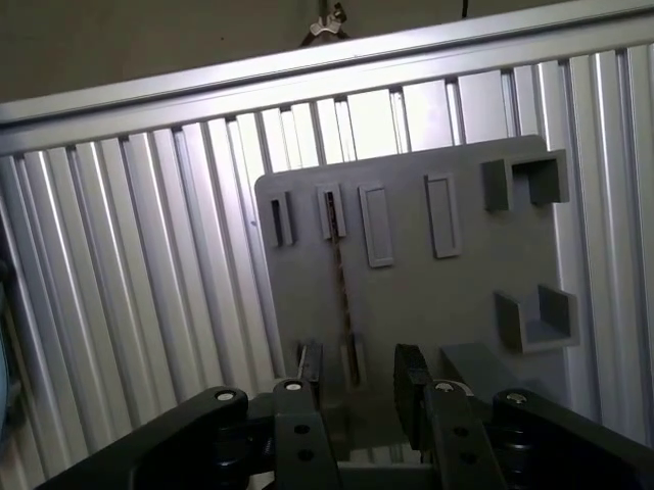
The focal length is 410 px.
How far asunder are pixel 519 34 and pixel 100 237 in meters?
0.334

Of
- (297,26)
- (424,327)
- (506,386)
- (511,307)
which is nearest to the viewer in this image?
(506,386)

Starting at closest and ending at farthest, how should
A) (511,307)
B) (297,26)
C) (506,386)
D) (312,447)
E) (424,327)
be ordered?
1. (312,447)
2. (506,386)
3. (511,307)
4. (424,327)
5. (297,26)

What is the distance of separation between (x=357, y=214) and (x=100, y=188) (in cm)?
18.9

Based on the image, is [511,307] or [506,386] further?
[511,307]

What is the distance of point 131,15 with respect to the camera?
100.7 cm

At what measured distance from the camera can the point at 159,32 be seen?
39.72 inches

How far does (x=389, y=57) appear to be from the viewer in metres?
0.284

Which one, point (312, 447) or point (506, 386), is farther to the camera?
point (506, 386)

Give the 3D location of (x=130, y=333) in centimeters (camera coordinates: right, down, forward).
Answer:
(-15.0, 6.4, 30.6)

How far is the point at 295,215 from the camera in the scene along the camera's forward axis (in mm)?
284

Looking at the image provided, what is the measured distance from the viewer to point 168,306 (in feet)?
0.994

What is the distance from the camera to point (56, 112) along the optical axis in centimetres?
28.8

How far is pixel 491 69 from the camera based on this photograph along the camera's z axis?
282mm

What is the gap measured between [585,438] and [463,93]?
24.9 cm

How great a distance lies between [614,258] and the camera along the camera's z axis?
29.4cm

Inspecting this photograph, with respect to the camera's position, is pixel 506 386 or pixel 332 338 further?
pixel 332 338

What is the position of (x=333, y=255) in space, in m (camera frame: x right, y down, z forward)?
(0.004, 0.004, 0.287)

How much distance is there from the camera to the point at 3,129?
0.961 feet

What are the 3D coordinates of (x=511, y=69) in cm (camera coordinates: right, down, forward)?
(12.9, -12.6, 28.1)

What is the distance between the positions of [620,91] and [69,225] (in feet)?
1.342

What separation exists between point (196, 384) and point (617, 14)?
40.2 cm

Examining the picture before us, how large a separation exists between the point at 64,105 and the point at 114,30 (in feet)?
3.030
